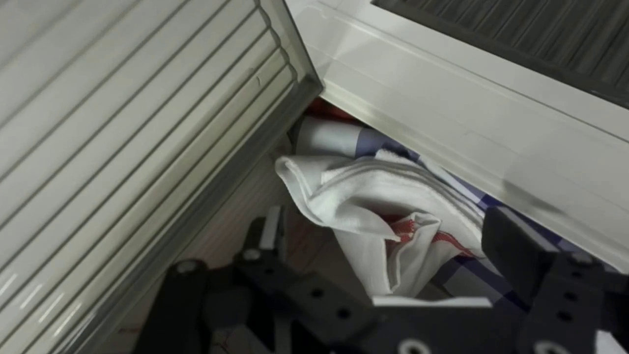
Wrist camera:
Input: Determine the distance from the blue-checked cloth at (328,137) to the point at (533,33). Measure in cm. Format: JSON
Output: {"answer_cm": 13.2}
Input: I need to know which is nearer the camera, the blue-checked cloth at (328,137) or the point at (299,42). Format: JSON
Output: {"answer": "point at (299,42)"}
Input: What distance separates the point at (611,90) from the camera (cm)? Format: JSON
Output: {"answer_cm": 17.2}
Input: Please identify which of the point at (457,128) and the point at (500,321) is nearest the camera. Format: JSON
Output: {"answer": "point at (500,321)"}
